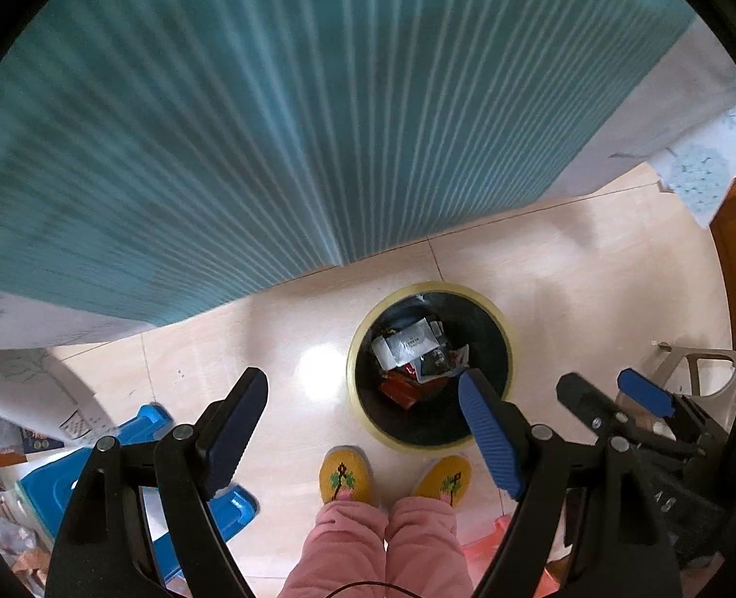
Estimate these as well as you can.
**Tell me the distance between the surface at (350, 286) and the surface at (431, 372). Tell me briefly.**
Roughly 28.5cm in a straight line.

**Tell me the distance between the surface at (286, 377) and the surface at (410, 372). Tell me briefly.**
Roughly 30.0cm in a straight line.

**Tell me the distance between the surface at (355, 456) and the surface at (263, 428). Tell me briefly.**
Roughly 24.2cm in a straight line.

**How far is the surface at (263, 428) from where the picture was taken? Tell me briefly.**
Roughly 67.6cm from the viewpoint.

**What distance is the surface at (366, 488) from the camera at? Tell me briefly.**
Somewhere near 59.4cm.

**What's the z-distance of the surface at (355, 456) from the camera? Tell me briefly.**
It's roughly 63.2cm from the lens.

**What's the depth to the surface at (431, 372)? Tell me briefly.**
Around 60.3cm.

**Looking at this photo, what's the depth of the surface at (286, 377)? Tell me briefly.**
69.6cm from the camera.

